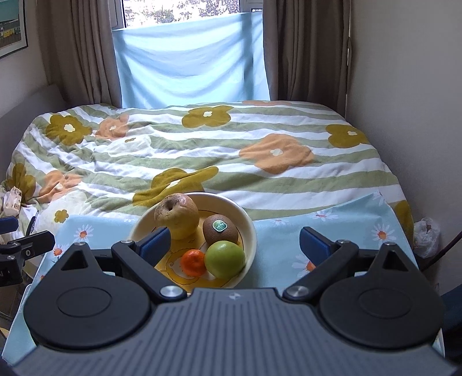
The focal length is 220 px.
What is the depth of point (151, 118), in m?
1.121
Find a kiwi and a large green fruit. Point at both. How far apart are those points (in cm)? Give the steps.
Kiwi: pixel (212, 226), depth: about 31.4 cm
Large green fruit: pixel (225, 259), depth: about 25.6 cm
Difference in the image plane: about 3.6 cm
Depth difference = 31.4 - 25.6 = 5.8 cm
Straight-line distance = sqrt(difference in the image plane^2 + depth difference^2) = sqrt(3.6^2 + 5.8^2) = 6.8 cm
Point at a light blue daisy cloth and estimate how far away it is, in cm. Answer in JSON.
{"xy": [366, 221], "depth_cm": 34.2}
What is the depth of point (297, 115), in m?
1.094
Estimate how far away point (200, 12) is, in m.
1.163
